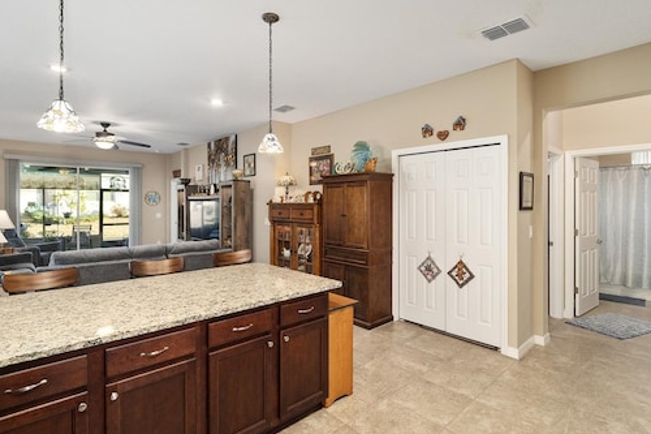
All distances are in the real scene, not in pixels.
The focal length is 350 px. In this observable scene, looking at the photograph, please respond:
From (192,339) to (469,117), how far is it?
134 inches

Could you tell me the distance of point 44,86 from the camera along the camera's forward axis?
159 inches

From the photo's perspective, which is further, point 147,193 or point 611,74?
point 147,193

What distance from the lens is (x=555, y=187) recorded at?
4697 mm

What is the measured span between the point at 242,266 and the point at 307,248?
6.71 feet

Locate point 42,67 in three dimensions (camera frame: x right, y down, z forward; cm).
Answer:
(-287, -152, 346)

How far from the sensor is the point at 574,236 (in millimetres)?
4758

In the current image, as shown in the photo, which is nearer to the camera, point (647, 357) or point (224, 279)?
point (224, 279)

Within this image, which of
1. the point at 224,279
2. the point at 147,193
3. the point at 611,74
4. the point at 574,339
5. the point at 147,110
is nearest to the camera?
the point at 224,279

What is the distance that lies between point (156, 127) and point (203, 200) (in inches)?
66.1

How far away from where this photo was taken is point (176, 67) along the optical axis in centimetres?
354

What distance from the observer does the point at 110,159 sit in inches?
337

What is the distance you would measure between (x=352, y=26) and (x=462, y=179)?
6.64 ft

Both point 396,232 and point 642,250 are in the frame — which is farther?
point 642,250

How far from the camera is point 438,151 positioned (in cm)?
410

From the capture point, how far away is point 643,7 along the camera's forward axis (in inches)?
100.0

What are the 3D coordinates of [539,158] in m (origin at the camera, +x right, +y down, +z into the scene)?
(2.26, -0.63, 3.82)

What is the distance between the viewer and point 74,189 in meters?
8.16

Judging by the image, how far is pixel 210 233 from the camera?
23.2ft

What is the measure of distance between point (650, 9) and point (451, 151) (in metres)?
1.84

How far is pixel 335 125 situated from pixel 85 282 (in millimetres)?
3716

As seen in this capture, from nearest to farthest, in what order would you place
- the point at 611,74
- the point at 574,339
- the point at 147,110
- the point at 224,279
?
the point at 224,279, the point at 611,74, the point at 574,339, the point at 147,110

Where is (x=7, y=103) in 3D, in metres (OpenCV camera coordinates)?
(-4.37, -1.56, 4.69)
